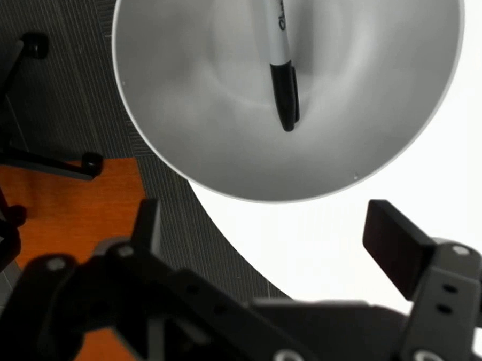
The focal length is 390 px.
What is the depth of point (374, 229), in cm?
15.2
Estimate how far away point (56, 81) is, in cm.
109.7
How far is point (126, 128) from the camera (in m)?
1.129
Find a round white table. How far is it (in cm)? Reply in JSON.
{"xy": [297, 249], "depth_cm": 33.9}
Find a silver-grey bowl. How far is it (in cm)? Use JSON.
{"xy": [173, 83], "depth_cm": 25.3}
